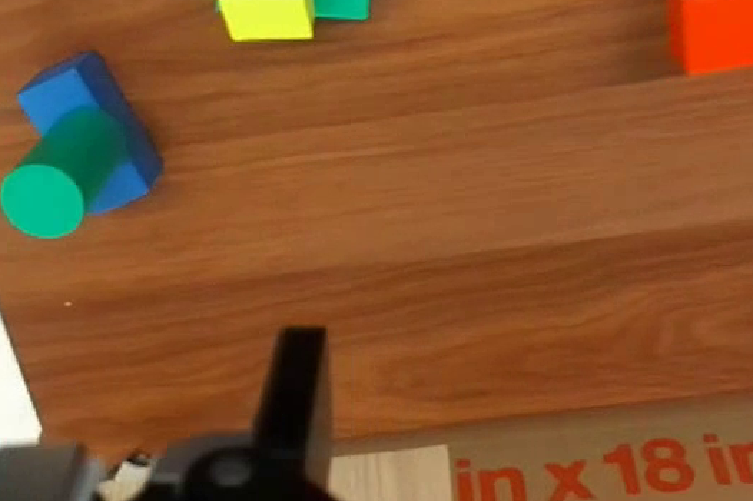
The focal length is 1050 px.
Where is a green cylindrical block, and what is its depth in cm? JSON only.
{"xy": [59, 179], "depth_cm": 36.6}
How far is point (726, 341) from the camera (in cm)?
50.1
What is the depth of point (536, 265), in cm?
48.5
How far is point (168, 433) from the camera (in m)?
0.526
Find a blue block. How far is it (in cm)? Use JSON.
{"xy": [67, 90], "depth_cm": 41.6}
